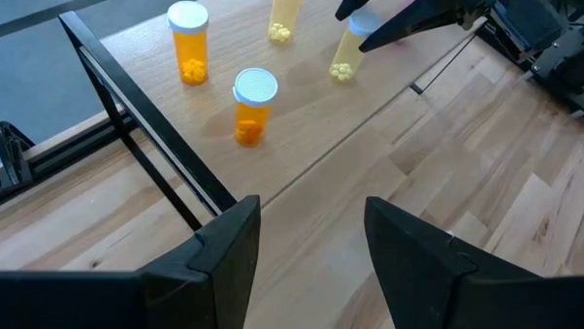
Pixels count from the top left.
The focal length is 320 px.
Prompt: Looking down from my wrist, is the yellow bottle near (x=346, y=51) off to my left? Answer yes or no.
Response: no

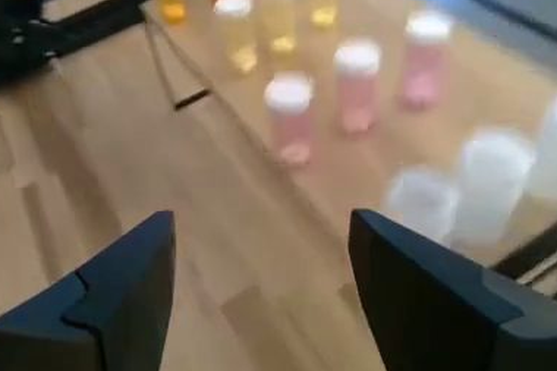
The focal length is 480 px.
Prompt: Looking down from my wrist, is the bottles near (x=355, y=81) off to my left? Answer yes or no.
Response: no

